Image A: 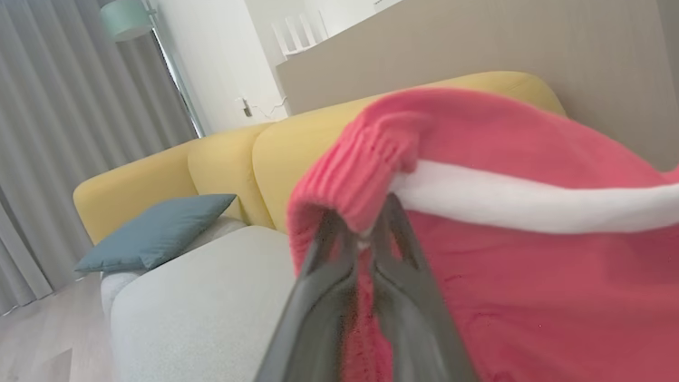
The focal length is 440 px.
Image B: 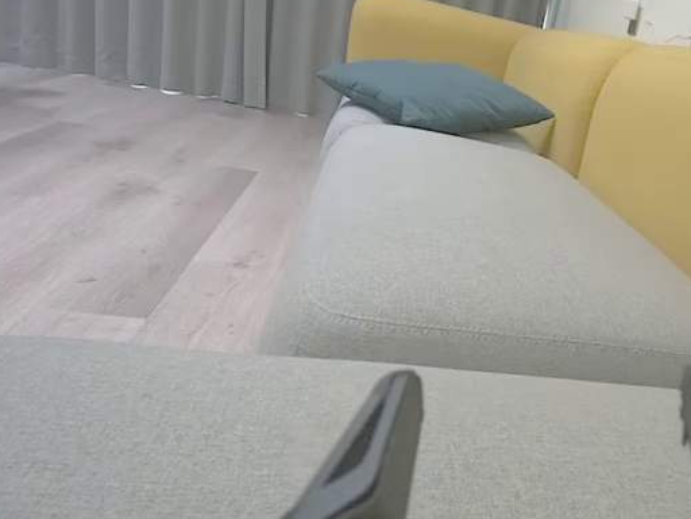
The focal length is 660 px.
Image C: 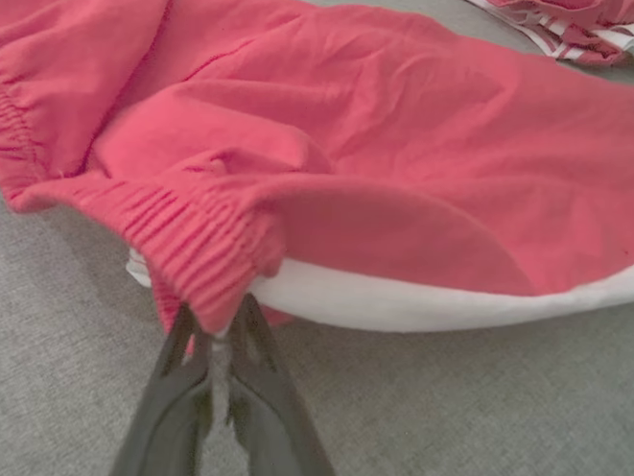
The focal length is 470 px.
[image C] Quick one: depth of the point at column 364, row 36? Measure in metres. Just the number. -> 0.20
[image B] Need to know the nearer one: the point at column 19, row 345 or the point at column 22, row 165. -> point at column 19, row 345
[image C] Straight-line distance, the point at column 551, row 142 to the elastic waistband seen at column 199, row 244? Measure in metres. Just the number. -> 0.19
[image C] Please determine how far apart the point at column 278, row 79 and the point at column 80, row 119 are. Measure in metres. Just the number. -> 0.08
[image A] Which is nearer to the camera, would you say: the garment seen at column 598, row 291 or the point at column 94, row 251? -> garment seen at column 598, row 291
